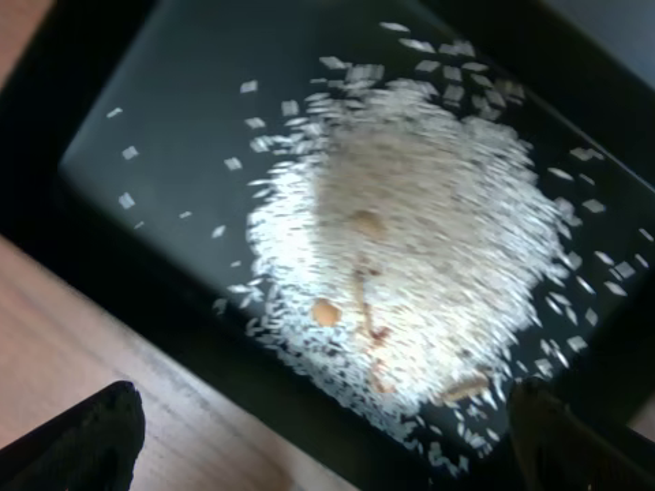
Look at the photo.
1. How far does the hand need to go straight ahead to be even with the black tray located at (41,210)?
About 115 millimeters
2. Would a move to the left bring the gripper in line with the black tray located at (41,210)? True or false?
True
